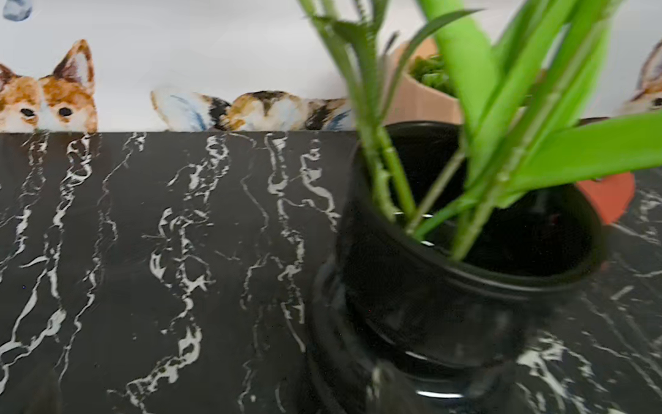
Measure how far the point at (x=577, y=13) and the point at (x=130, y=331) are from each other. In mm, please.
309 mm
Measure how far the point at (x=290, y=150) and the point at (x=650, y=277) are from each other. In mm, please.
325 mm
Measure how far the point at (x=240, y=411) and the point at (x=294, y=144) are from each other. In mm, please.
285 mm
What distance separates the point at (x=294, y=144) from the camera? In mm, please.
485 mm
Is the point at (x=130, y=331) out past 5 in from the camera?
yes
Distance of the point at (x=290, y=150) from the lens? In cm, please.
47.7 cm
